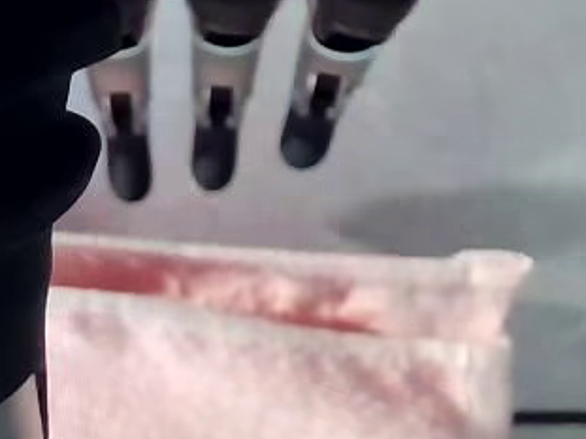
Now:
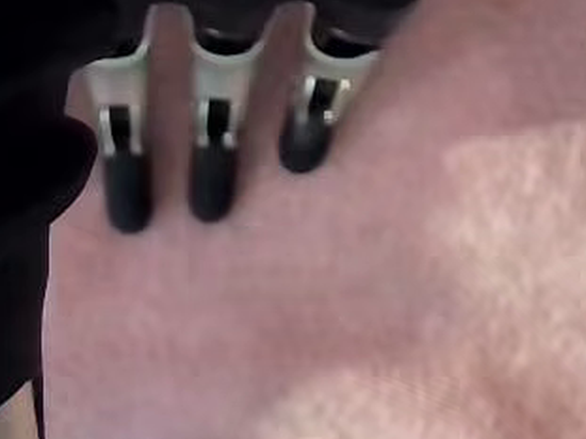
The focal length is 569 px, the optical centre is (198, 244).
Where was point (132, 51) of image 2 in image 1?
on the gripper
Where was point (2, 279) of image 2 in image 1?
on the gripper
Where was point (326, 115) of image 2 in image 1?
on the gripper
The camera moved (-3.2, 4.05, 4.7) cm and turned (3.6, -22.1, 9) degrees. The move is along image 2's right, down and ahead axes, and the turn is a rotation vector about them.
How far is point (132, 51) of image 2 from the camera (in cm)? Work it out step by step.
In image 1: it moves with the camera, so can't triangulate
Estimated depth ~ 12.5 cm
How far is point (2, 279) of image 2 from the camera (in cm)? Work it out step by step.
In image 1: it moves with the camera, so can't triangulate
Estimated depth ~ 6.5 cm
